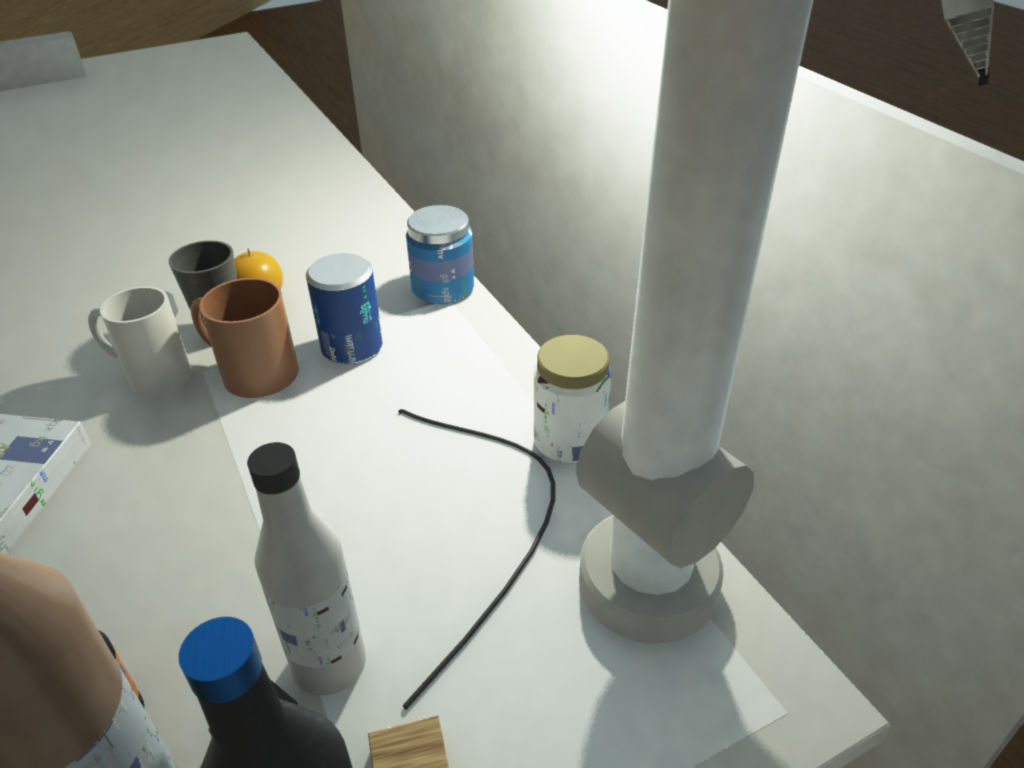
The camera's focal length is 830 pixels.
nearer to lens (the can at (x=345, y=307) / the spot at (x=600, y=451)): spot at (x=600, y=451)
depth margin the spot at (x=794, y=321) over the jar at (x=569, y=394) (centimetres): 15.4
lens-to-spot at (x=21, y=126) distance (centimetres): 152.4
